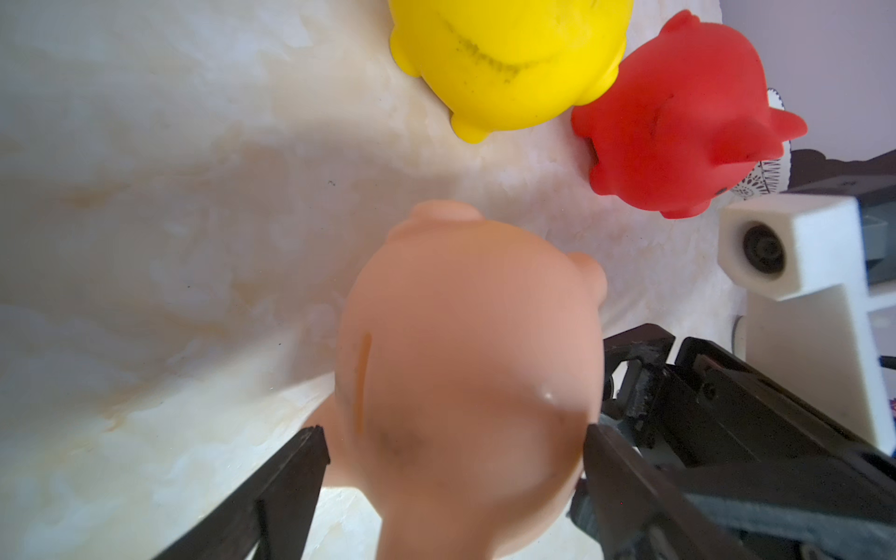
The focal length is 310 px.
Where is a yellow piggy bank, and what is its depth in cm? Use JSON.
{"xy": [514, 61], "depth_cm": 12.7}
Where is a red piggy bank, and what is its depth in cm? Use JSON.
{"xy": [682, 127], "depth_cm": 19.2}
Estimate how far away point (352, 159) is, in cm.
16.2
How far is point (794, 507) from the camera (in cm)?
8.7
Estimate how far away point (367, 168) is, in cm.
16.6
